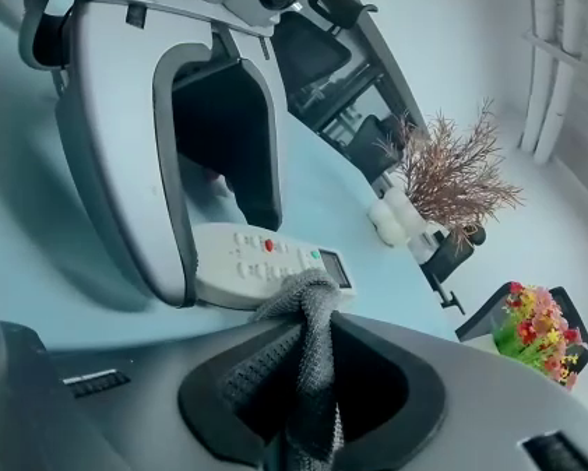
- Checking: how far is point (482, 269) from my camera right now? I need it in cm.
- Its depth is about 198.5cm.
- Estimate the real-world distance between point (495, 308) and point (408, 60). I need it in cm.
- It's about 188.8cm.
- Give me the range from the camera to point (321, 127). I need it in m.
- It's about 2.032m away.
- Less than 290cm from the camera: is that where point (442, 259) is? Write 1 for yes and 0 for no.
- 1
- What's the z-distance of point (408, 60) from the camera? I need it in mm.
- Point (408, 60) sits about 1259mm away.
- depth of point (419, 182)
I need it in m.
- It's roughly 0.310m from the lens.
